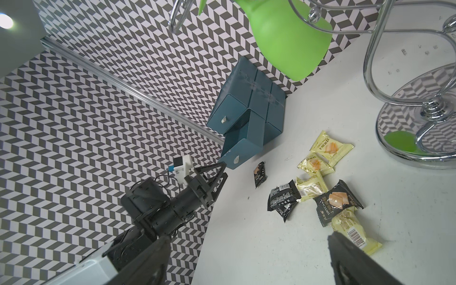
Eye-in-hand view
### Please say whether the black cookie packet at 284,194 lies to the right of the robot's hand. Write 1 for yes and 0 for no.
1

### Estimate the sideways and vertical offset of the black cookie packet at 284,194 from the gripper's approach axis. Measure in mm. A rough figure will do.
Right 97 mm and down 157 mm.

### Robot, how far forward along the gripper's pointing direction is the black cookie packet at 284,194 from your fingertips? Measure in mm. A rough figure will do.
215 mm.

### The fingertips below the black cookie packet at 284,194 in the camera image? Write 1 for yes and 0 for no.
1.

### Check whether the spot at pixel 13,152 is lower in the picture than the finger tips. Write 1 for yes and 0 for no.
0.

